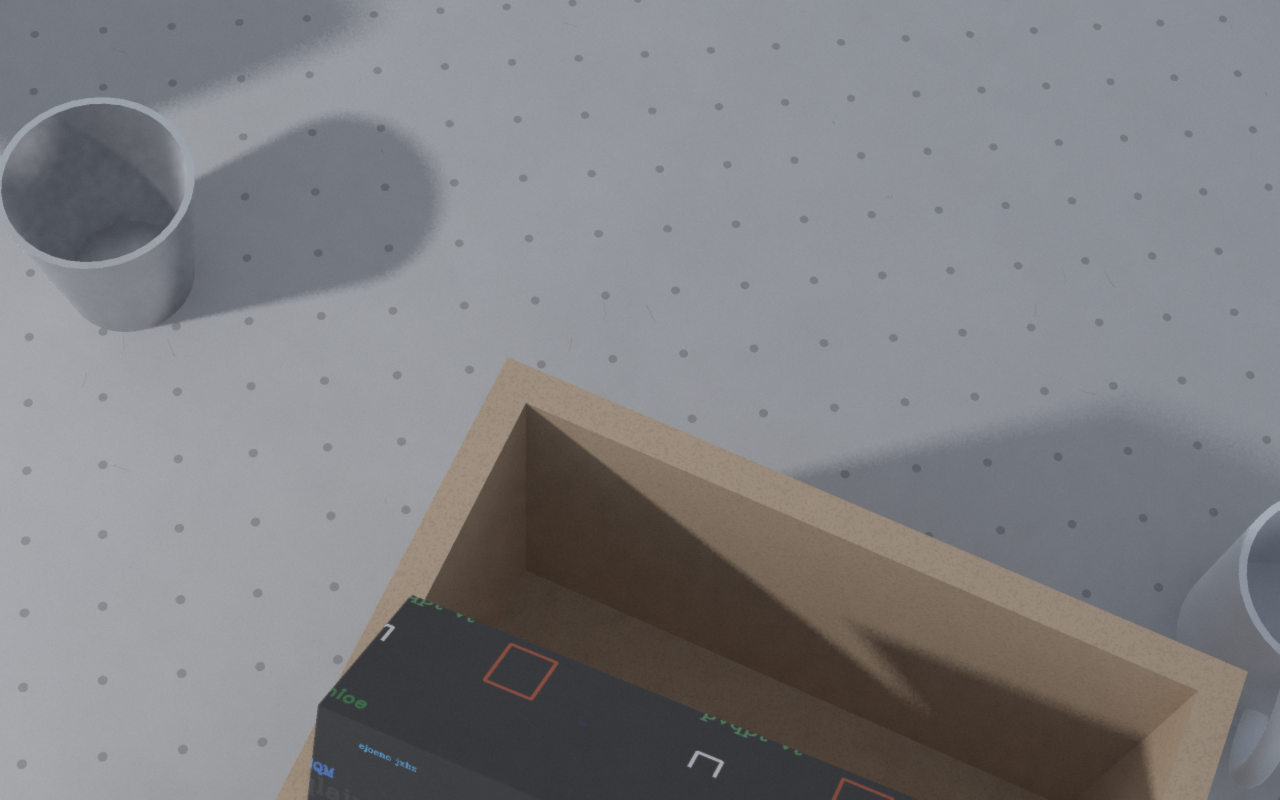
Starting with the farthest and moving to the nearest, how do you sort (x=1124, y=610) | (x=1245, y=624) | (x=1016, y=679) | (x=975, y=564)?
(x=1124, y=610)
(x=1245, y=624)
(x=1016, y=679)
(x=975, y=564)

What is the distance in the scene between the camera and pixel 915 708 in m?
0.755

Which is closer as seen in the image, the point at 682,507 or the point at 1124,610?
the point at 682,507

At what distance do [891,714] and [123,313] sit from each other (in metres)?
0.353

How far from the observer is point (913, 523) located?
32.67 inches

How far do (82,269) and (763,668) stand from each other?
309 mm

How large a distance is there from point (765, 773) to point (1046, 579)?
0.958ft

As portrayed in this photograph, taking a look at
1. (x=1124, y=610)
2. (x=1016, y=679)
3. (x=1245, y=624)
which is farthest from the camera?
(x=1124, y=610)

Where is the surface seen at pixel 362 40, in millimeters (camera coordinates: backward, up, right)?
(-913, 165, -127)

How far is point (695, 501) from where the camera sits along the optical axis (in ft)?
2.195

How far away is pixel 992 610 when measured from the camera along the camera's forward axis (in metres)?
0.643

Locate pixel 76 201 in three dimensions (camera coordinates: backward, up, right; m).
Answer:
(-0.839, 0.084, -0.238)

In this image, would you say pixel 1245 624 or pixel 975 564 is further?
pixel 1245 624

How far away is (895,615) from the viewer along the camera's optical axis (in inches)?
26.84

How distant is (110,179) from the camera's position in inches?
33.03

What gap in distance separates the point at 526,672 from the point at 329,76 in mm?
408

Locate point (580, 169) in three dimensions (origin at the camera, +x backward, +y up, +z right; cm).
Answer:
(-89.1, 10.3, -2.7)

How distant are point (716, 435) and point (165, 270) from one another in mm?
237

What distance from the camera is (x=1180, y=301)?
2.886 ft

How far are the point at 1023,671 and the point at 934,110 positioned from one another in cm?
32.7

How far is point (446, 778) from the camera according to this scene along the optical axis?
55.1cm

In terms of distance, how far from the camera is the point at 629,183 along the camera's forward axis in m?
0.889

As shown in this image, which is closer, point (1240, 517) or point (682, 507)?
point (682, 507)
